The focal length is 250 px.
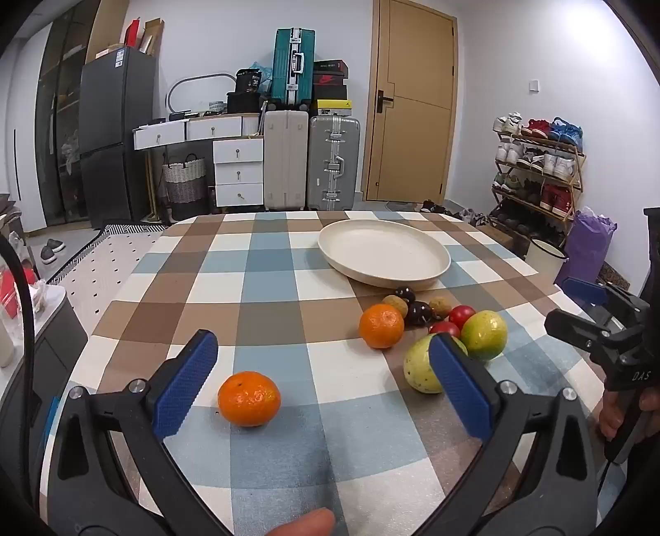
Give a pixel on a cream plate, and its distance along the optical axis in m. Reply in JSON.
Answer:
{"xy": [384, 252], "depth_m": 0.391}

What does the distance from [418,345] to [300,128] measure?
5.318 feet

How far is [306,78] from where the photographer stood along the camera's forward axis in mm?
1454

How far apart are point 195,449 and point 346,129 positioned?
1720 millimetres

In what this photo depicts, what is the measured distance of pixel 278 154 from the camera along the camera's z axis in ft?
5.104

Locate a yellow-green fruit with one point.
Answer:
(425,367)

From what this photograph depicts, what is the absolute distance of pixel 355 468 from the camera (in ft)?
0.387

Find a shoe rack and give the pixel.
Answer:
[540, 173]

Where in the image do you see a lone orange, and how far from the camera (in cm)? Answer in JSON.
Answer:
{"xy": [248, 398], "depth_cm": 12.9}

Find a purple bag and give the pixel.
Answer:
(588, 248)

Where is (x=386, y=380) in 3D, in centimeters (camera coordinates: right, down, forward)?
(5.1, 9.7, 18.3)

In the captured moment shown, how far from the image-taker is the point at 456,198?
2.419 metres

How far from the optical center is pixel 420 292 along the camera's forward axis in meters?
0.297

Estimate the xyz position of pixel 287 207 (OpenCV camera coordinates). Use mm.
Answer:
(-251, -364, 1743)

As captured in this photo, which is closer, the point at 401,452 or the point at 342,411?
the point at 401,452

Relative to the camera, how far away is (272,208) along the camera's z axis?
5.731 ft

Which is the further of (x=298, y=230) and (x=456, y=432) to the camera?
(x=298, y=230)

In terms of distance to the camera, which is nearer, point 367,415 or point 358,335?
point 367,415

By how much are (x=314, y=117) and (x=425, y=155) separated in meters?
1.335

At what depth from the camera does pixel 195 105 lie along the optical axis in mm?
1622

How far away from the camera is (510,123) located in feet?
3.691

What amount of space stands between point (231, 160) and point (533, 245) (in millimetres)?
1865
